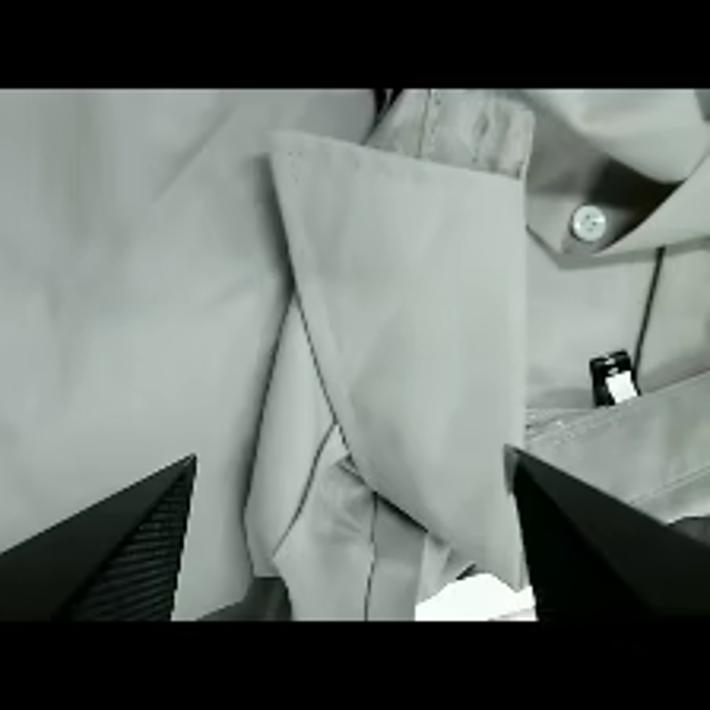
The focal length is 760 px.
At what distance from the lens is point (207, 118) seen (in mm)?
241

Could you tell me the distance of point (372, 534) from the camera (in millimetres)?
257

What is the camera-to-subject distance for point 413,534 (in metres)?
0.251

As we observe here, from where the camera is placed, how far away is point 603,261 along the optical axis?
0.926 ft

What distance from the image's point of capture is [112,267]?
238mm

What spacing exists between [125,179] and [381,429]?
0.369ft

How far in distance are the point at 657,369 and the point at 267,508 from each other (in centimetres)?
16.2

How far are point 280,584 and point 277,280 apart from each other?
0.098m

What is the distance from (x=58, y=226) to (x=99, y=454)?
73 millimetres

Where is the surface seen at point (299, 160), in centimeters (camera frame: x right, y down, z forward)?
(-1.0, -6.0, 22.1)

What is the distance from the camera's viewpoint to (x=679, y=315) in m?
0.294

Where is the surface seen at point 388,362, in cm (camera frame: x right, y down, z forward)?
(1.7, -0.1, 22.9)

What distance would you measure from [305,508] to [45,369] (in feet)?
0.298

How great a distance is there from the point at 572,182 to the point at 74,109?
0.557 ft

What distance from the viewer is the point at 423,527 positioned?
0.250 m

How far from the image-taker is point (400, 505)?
0.803ft

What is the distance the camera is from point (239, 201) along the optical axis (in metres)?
0.242

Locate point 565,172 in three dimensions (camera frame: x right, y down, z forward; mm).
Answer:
(83, -69, 271)
